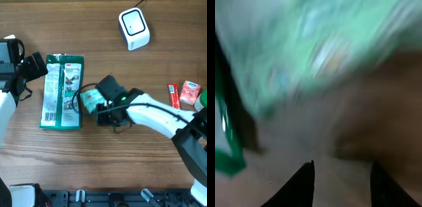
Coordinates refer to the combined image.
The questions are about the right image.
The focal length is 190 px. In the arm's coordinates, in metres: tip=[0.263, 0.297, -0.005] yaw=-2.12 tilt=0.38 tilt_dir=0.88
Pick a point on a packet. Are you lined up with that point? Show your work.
Packet: at (332, 46)
Spot straight below the gripper: (347, 162)
Offset right in the picture ≈ -0.007 m
Offset up in the picture ≈ 0.060 m
Picture right, in the arm's axes = (cos(yaw), sin(yaw)) = (cos(-2.12), sin(-2.12)) = (-0.522, -0.853)
Picture up, in the arm's axes = (-sin(yaw), cos(yaw)) = (0.853, -0.522)
Move = offset right × picture right + offset up × picture up = -0.007 × (-0.522, -0.853) + 0.060 × (0.853, -0.522) = (0.055, -0.025) m
New position = tip + move = (0.263, 0.297) + (0.055, -0.025) = (0.318, 0.272) m
Length of the move = √(0.055² + (-0.025)²) = 0.060 m
Lined up (within 0.02 m)? 0.060 ≥ 0.02, so no
